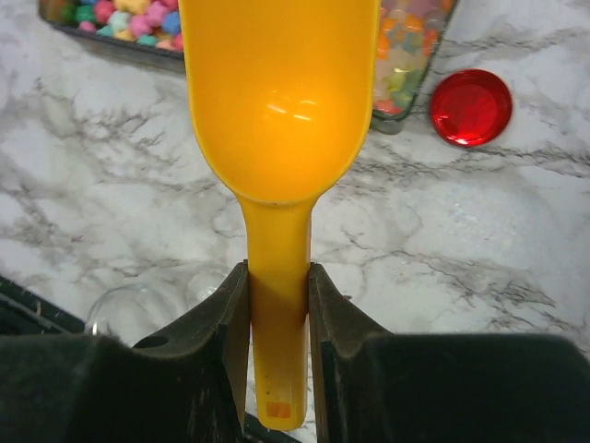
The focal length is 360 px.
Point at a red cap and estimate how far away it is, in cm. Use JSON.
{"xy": [472, 101], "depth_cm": 30.6}
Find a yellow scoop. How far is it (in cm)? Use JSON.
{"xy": [279, 71], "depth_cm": 10.4}
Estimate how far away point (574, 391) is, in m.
0.030
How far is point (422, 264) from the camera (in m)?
0.315
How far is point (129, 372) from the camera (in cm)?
4.3
